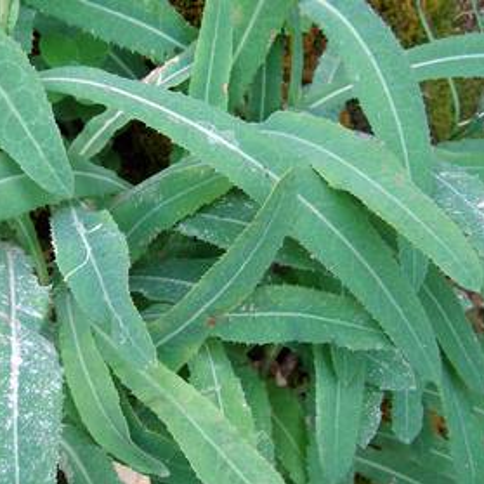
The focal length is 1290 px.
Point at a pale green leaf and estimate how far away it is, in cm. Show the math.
Location: (250, 176)
Edge pixels: (66, 68), (438, 353)
Size in pixels = sqrt((438 - 66)^2 + (353 - 68)^2) = 469 px
Physical size ≈ 15.0 cm
Distance from the camera = focal length * physical size / size in pixels = 1290 * 15.0 / 469 = 41.3 cm
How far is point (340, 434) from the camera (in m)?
0.443
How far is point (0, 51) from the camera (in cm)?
39.9
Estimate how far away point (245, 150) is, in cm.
40.8
